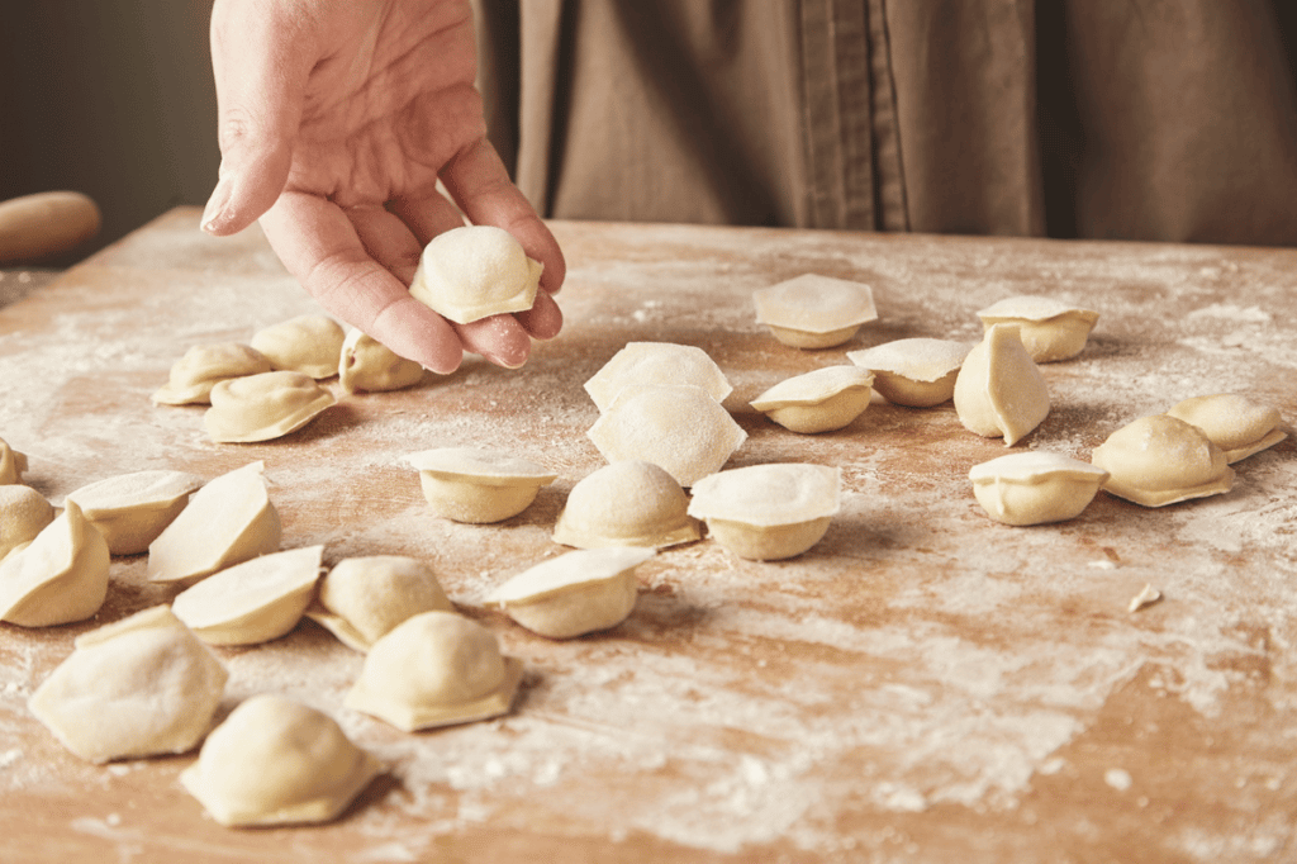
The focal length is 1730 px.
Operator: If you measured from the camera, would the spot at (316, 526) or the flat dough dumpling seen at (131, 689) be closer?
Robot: Should be the flat dough dumpling seen at (131, 689).
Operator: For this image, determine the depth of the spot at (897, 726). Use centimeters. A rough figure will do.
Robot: I'd estimate 36 cm.
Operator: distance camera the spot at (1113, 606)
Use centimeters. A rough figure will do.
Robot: It's 40 cm away.
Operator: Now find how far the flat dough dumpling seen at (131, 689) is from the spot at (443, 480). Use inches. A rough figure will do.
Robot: Roughly 4 in in a straight line.
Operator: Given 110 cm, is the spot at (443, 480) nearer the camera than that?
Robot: Yes.
